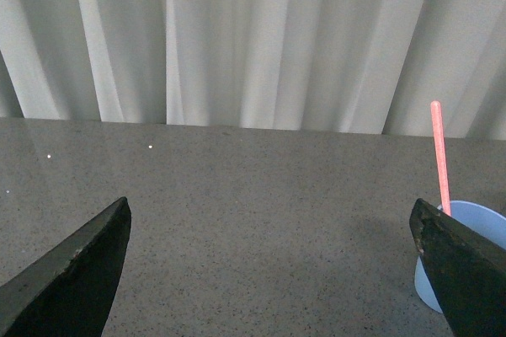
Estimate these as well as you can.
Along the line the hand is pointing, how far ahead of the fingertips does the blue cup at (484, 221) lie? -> Looks like 6.9 in.
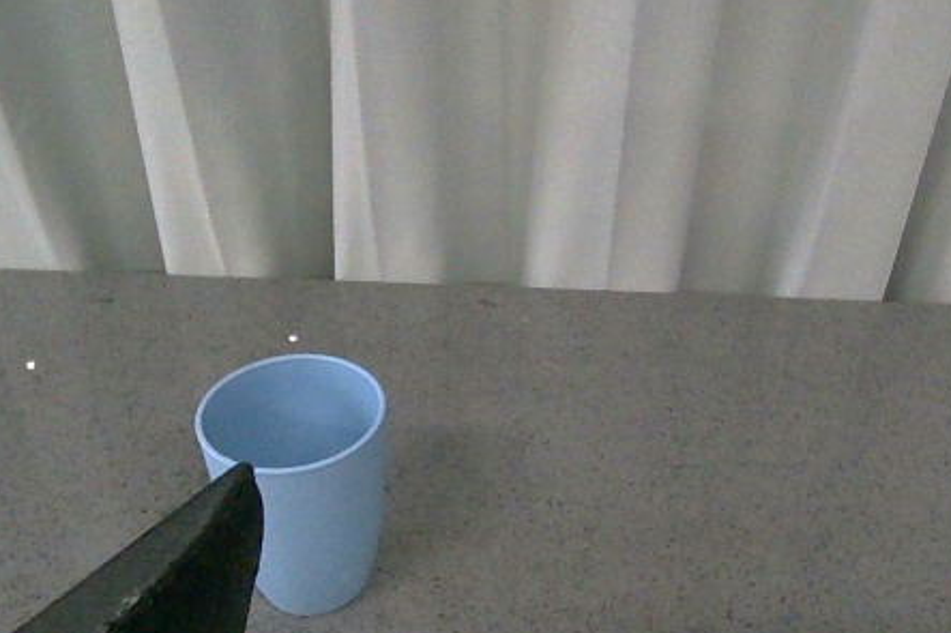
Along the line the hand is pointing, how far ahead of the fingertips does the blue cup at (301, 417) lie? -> Looks like 10.2 in.
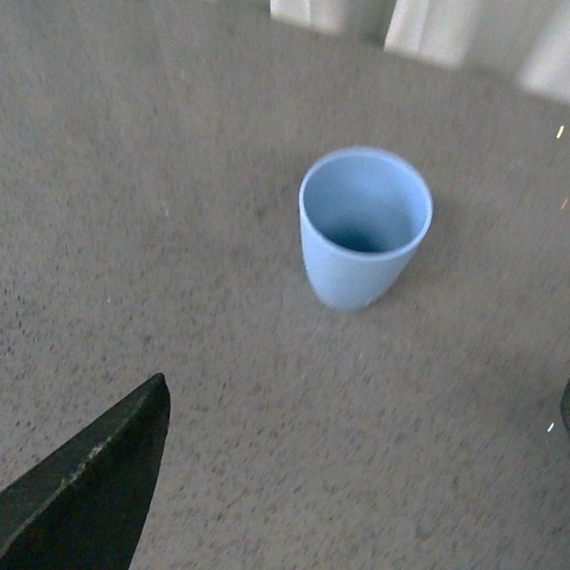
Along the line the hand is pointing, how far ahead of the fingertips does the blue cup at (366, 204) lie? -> Looks like 9.5 in.
